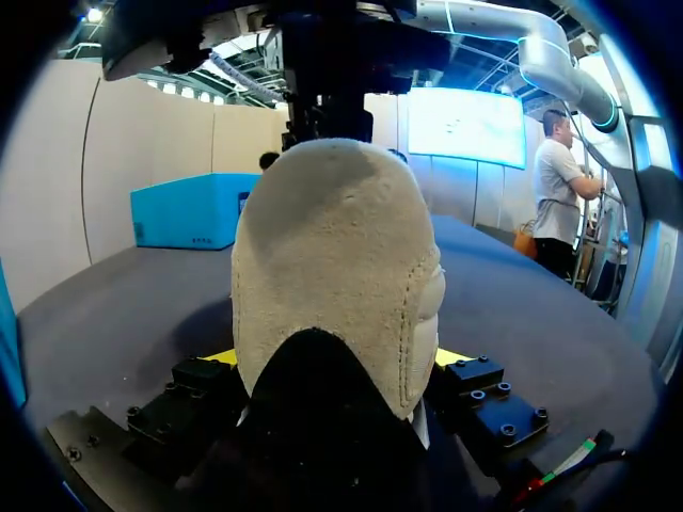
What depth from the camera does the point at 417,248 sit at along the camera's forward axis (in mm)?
78

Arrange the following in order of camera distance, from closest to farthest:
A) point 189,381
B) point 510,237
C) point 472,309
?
point 189,381 < point 472,309 < point 510,237

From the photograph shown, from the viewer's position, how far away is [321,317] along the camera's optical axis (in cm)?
7.6

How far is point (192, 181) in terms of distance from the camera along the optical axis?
32.8 cm

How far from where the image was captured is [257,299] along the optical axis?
0.270ft

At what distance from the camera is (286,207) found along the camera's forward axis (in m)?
0.080

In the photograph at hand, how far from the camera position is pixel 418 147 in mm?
1686

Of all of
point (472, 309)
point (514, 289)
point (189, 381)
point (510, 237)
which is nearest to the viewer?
point (189, 381)

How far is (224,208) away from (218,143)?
2.259 m

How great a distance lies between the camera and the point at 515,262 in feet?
1.133

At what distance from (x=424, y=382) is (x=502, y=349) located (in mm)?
119

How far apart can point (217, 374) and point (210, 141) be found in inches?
102.73

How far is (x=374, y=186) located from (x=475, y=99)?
2.112m

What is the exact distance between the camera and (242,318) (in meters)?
0.085

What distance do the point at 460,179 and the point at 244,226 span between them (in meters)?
2.158

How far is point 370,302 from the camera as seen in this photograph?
0.246ft

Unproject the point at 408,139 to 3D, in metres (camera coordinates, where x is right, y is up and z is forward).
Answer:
(0.605, 1.071, 1.714)

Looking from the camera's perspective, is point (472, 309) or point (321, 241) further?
point (472, 309)

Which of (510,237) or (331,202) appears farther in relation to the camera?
(510,237)

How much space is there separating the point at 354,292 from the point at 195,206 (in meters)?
0.396

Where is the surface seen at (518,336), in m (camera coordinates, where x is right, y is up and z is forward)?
(0.163, -0.069, 0.149)

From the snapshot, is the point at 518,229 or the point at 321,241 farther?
the point at 518,229

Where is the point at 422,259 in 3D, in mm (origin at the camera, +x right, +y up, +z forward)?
(30, 0, 77)
